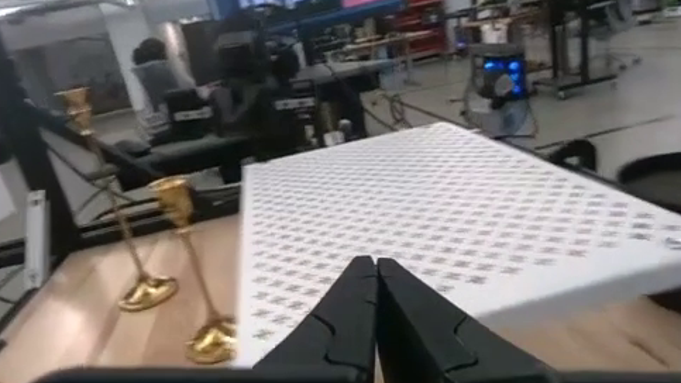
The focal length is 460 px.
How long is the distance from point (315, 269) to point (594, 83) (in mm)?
5622

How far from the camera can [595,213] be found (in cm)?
23.9

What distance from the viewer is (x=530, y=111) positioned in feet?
13.48

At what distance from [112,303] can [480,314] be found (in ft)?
1.58

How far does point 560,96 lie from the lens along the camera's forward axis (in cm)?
480.0

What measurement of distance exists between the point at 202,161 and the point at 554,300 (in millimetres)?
947

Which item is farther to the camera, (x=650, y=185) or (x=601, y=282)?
(x=650, y=185)

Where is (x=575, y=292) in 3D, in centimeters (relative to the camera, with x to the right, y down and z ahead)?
(9.5, 4.1, 18.5)

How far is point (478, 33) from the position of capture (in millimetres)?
4586

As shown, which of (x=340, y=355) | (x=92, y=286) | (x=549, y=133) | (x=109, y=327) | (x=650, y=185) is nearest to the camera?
(x=340, y=355)

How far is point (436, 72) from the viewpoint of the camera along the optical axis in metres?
4.78

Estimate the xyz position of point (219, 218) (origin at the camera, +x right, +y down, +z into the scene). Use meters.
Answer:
(-0.196, 0.045, 0.739)

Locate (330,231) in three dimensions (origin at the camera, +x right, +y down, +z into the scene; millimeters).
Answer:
(-6, 24, 277)

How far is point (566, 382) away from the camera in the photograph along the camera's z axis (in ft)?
0.12

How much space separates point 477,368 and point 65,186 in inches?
31.52

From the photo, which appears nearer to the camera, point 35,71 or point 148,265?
point 148,265

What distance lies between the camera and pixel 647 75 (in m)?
4.62

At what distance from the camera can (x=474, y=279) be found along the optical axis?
20.2 cm

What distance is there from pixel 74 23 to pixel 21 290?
4.06 m

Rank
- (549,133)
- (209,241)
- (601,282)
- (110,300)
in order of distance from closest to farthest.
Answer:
(601,282) < (110,300) < (209,241) < (549,133)

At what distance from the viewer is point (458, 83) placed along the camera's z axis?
4.61 metres

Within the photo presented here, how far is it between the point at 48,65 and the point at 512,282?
15.170ft

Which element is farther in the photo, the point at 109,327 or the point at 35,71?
the point at 35,71
